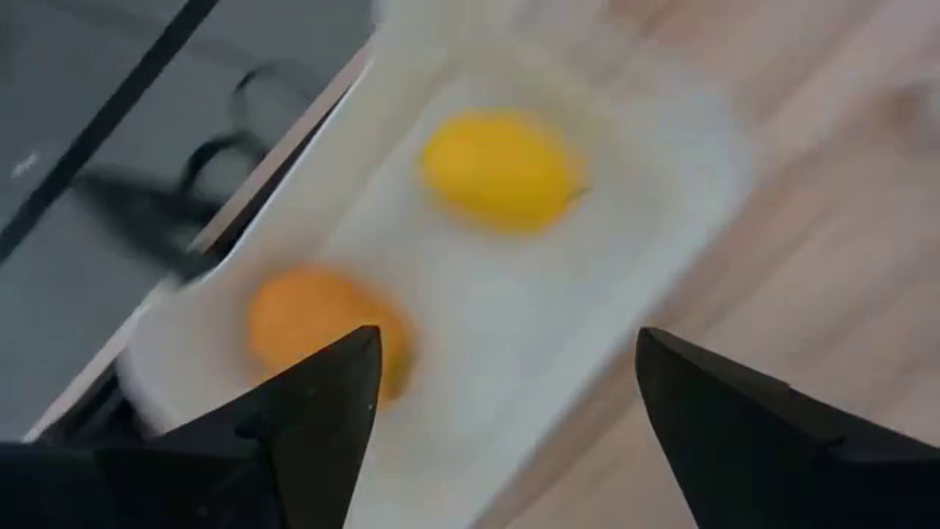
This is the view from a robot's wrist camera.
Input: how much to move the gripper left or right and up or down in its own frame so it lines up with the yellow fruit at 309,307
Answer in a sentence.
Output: It's 7.7 cm left and 2.5 cm down in the gripper's frame.
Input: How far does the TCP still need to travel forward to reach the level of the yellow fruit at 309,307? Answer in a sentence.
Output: The remaining forward travel before the fingers are even with the yellow fruit at 309,307 is 7.9 cm.
